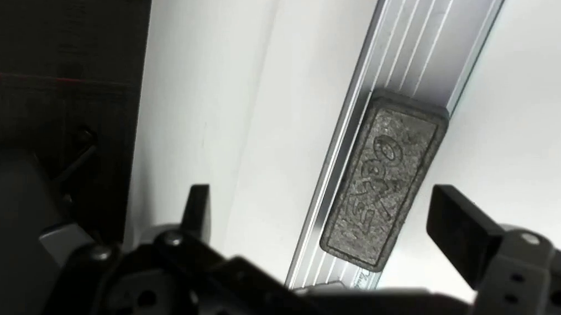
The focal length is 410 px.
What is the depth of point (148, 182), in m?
1.15
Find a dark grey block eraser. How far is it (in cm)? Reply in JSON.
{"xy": [405, 124], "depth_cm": 25.6}
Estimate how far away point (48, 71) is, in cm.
113.8
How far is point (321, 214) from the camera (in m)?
0.30
